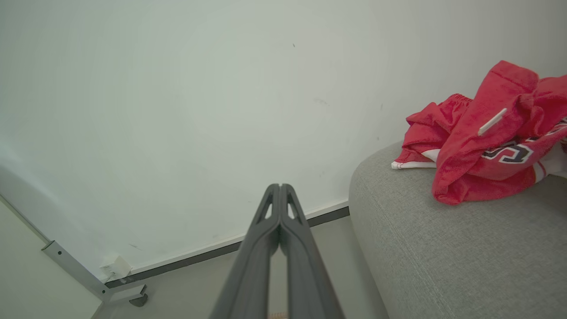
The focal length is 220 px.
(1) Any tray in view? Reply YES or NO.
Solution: NO
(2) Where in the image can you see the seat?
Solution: <443, 256>
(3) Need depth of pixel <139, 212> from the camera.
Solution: 0.810 metres
